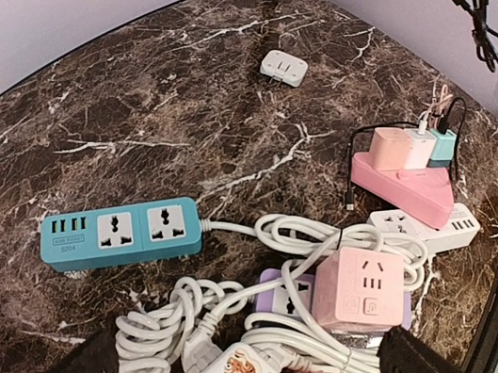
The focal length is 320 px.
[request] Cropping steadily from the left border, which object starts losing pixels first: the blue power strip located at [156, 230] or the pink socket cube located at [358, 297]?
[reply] The blue power strip
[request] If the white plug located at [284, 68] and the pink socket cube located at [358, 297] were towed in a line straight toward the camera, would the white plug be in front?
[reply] No
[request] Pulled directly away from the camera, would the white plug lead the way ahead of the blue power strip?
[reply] Yes
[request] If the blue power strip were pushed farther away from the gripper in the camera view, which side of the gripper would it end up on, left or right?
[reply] Left
